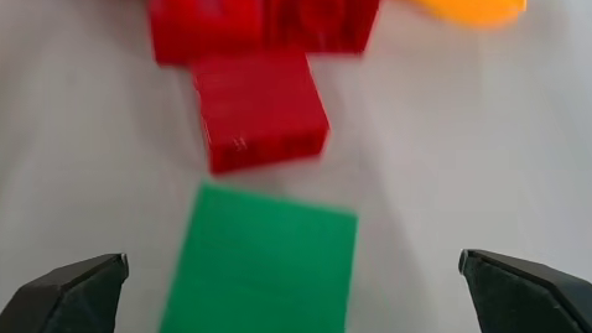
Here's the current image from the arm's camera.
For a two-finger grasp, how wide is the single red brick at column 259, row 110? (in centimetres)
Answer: About 3.5cm
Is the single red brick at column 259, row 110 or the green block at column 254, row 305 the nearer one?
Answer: The green block
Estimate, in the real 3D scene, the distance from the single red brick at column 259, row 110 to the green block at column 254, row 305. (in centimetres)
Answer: About 6.2cm
